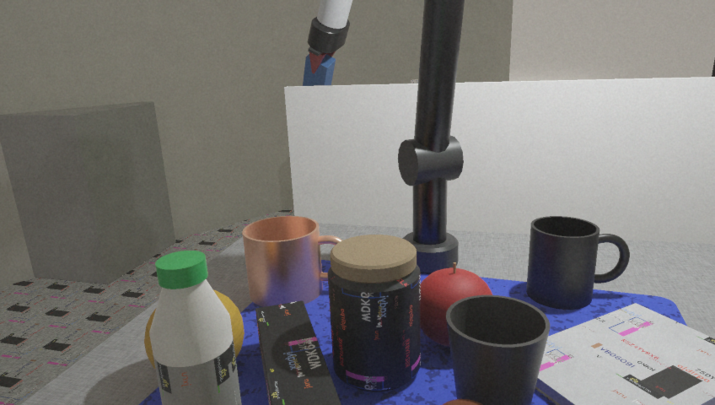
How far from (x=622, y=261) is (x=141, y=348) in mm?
513

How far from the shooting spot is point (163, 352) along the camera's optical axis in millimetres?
304

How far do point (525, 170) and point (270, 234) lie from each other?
1.632 feet

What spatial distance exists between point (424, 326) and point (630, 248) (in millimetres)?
391

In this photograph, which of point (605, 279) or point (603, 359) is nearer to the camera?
point (603, 359)

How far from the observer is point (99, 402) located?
41.5 cm

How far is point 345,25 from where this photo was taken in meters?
0.915

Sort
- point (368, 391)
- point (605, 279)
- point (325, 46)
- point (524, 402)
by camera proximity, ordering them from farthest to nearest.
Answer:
point (325, 46) > point (605, 279) > point (368, 391) > point (524, 402)

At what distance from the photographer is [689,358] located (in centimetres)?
41.9

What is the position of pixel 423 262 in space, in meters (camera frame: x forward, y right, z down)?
(0.614, 0.083, 0.075)

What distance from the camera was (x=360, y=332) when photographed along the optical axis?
39.0cm

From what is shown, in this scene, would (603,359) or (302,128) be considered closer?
(603,359)

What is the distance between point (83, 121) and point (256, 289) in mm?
2219

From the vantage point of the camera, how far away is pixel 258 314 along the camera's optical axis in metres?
0.464

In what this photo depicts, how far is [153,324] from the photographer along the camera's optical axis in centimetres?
31.1

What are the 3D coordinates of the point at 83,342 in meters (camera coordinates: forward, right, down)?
(2.045, -1.135, 0.579)

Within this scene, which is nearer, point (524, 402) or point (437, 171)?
point (524, 402)

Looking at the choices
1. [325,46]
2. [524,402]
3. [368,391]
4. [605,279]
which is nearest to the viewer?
[524,402]

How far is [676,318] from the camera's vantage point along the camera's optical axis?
501 mm

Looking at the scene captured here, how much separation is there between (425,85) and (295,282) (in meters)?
0.264

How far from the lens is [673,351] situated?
16.87 inches

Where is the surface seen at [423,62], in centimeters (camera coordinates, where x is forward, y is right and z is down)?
(55.0, 7.4, -15.6)

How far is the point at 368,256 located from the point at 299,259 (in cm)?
16.7
